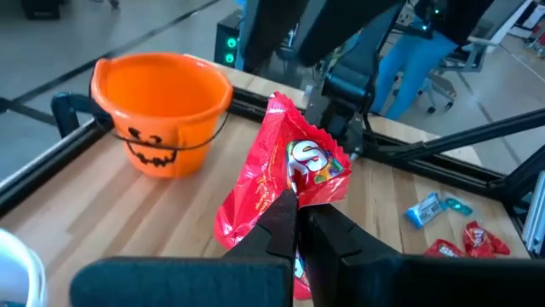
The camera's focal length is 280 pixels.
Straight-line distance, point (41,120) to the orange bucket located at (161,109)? ~167.3 centimeters
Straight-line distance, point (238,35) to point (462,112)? ~249.7 centimeters
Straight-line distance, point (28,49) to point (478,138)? ~290.8 centimeters
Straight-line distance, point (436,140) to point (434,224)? ~15.4 centimeters
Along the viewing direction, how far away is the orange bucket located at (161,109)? ~44.4 centimeters
